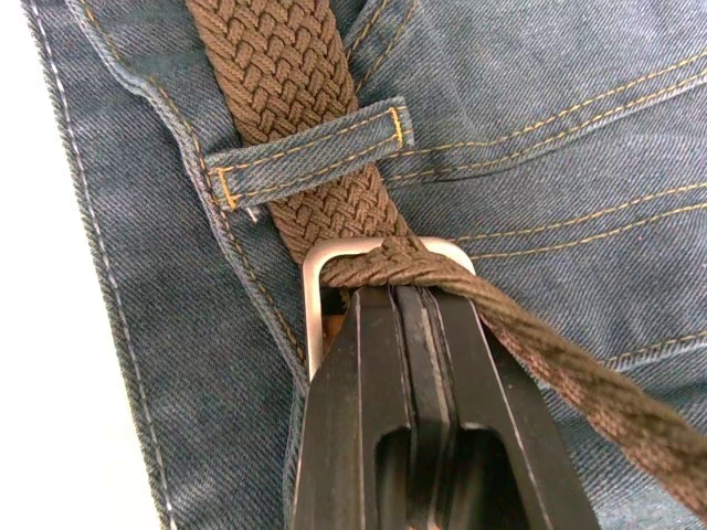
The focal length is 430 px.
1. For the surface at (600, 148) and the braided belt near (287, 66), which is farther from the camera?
The surface at (600, 148).
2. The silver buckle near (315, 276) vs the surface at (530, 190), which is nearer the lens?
The silver buckle near (315, 276).
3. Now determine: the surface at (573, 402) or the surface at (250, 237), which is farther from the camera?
The surface at (250, 237).
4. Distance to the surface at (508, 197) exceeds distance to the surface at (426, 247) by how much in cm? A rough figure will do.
2 cm.
